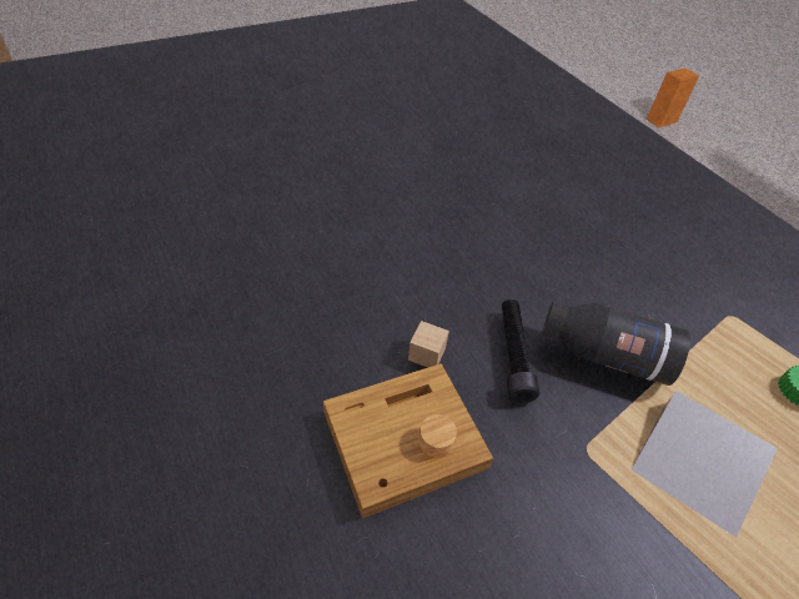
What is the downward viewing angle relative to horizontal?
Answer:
Approx. 49 deg.
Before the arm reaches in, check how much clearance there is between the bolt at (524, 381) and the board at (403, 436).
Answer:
Approx. 4 centimeters.
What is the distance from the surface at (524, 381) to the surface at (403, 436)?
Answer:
Approx. 11 centimeters.
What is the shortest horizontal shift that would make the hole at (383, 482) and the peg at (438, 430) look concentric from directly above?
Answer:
Approx. 5 centimeters.
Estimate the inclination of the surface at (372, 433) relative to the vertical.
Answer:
Approx. 90 deg.
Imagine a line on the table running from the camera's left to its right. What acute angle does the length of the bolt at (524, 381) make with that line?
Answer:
Approx. 89 deg.
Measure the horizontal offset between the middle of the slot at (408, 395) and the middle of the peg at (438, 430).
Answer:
Approx. 4 centimeters.
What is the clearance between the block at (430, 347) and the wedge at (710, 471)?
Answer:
Approx. 17 centimeters.
